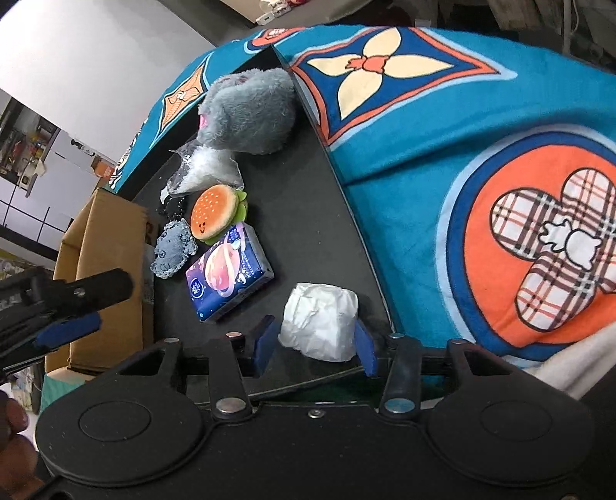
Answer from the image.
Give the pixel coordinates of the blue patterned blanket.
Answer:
(501, 192)
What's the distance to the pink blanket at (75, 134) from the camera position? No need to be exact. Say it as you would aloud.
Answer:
Not found
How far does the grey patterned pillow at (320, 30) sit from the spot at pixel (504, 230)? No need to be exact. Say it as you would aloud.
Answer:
Not in this picture
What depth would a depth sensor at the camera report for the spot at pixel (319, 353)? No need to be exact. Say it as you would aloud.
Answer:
One hundred thirty millimetres
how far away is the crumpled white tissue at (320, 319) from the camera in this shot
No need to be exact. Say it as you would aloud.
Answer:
One hundred thirty-two millimetres
